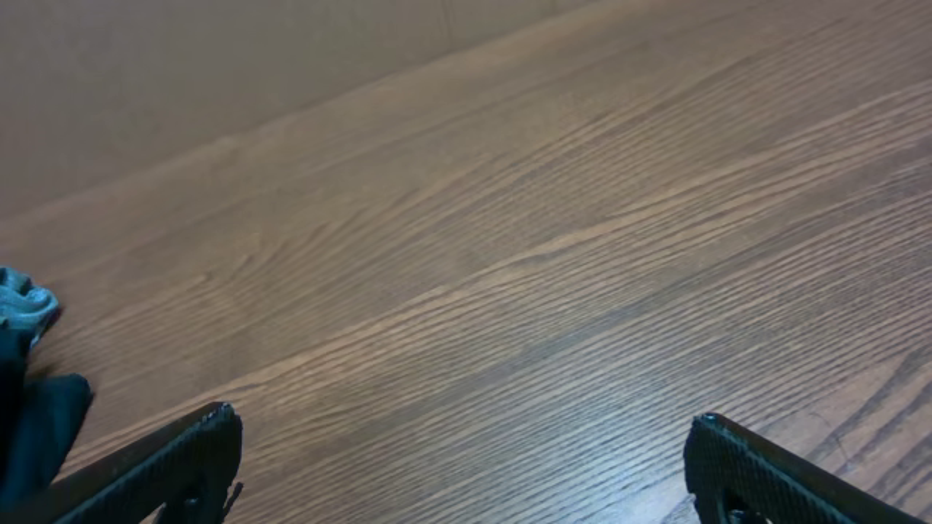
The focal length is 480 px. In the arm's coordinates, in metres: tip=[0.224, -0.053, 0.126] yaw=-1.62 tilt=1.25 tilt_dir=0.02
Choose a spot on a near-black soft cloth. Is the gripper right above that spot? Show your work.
Near-black soft cloth: pixel (47, 402)
Going straight down, the gripper lands: below the picture
Offset right in the picture ≈ -0.280 m
Offset up in the picture ≈ 0.095 m
Picture right, in the arm's axes = (cos(yaw), sin(yaw)) = (cos(-1.62), sin(-1.62)) = (-0.049, -0.999)
Picture up, in the arm's axes = (-sin(yaw), cos(yaw)) = (0.999, -0.049)
Move = offset right × picture right + offset up × picture up = -0.280 × (-0.049, -0.999) + 0.095 × (0.999, -0.049) = (0.109, 0.275) m
Target = tip + move = (0.224, -0.053) + (0.109, 0.275) = (0.333, 0.222) m
Distance to move = √(0.109² + 0.275²) = 0.296 m
Lined up (within 0.02 m)? 0.296 ≥ 0.02, so no
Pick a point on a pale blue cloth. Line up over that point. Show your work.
Pale blue cloth: pixel (26, 300)
Going straight down, the gripper lands: below the picture
Offset right in the picture ≈ -0.365 m
Offset up in the picture ≈ 0.186 m
Picture right, in the arm's axes = (cos(yaw), sin(yaw)) = (cos(-1.62), sin(-1.62)) = (-0.049, -0.999)
Picture up, in the arm's axes = (-sin(yaw), cos(yaw)) = (0.999, -0.049)
Move = offset right × picture right + offset up × picture up = -0.365 × (-0.049, -0.999) + 0.186 × (0.999, -0.049) = (0.204, 0.356) m
Target = tip + move = (0.224, -0.053) + (0.204, 0.356) = (0.428, 0.303) m
Distance to move = √(0.204² + 0.356²) = 0.410 m
Lined up to begin with (within 0.02 m)? 0.410 ≥ 0.02, so no
